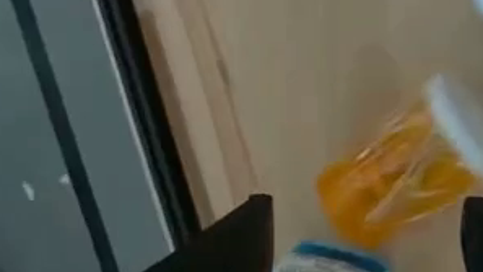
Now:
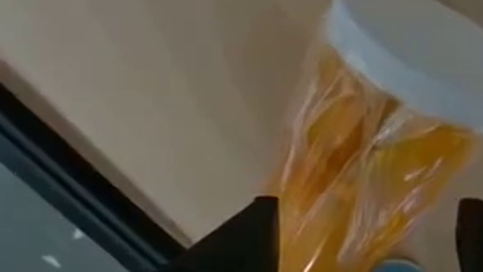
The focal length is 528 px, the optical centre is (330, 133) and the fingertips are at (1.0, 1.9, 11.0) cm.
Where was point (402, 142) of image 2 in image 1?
[438, 168]
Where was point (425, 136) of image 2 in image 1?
[454, 165]
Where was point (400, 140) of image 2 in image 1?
[438, 167]
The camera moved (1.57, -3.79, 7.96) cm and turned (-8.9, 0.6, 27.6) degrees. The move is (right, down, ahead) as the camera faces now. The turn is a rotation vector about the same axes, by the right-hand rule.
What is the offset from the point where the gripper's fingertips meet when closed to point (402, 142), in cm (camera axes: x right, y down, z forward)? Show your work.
Match in image 1: (438, 168)
Lens distortion: small
Corrected for the turn = (438, 168) rotated by (8.9, -0.6, -27.6) degrees = (418, 36)
Parallax in y = 36 − 142 = -106 px
Pixels from centre = 36 − 133 = -97 px
Depth = (focal length × move down − pixels from centre × move ahead) / parallax = (528 × (-3.79) − (-97) × 7.96) / (-106) = (-2001.12 − (-772.12)) / (-106) = -1229 / (-106) = 11.6 cm
Right of the camera = (x − centre x) × depth / focal length = (402 − 330) × 11.6 / 528 = 1.6 cm
Down from the camera = (y − centre y) × depth / focal length = (142 − 133) × 11.6 / 528 = 0.2 cm
From the fingertips = (right, down, depth) − fingertips = (1.6, 0.2, 11.6) − (1.0, 1.9, 11.0) = (0.6, -1.7, 0.6) cm
Would closing now pinch that exact spot? maybe
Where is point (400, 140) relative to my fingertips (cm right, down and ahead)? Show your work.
Match in image 1: (438, 167)
Lens distortion: small
Corrected for the turn = (438, 167) rotated by (8.9, -0.6, -27.6) degrees = (417, 35)
Parallax in y = 35 − 140 = -105 px
Pixels from centre = 35 − 133 = -98 px
Depth = (focal length × move down − pixels from centre × move ahead) / parallax = (528 × (-3.79) − (-98) × 7.96) / (-105) = (-2001.12 − (-780.08)) / (-105) = -1221.04 / (-105) = 11.6 cm
Right of the camera = (x − centre x) × depth / focal length = (400 − 330) × 11.6 / 528 = 1.5 cm
Down from the camera = (y − centre y) × depth / focal length = (140 − 133) × 11.6 / 528 = 0.2 cm
From the fingertips = (right, down, depth) − fingertips = (1.5, 0.2, 11.6) − (1.0, 1.9, 11.0) = (0.5, -1.7, 0.6) cm
Would closing now pinch that exact spot? maybe
